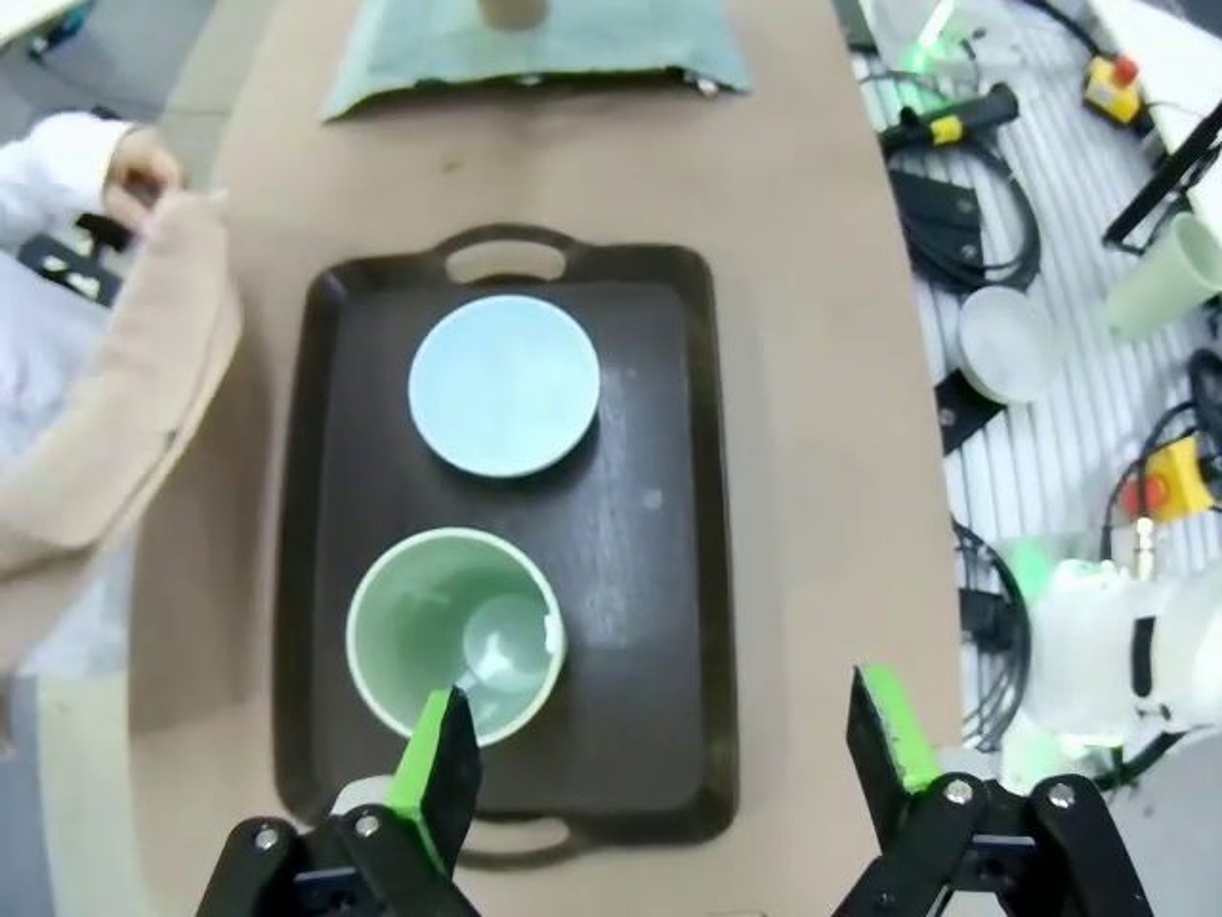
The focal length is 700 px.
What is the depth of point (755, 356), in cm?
47.0
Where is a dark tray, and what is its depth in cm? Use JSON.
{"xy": [631, 753], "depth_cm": 40.1}
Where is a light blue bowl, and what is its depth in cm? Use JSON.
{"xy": [503, 381], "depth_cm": 40.6}
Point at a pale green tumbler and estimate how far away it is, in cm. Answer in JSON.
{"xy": [1177, 276], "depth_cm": 50.1}
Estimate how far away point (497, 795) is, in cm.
39.4
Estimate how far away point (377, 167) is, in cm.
51.9
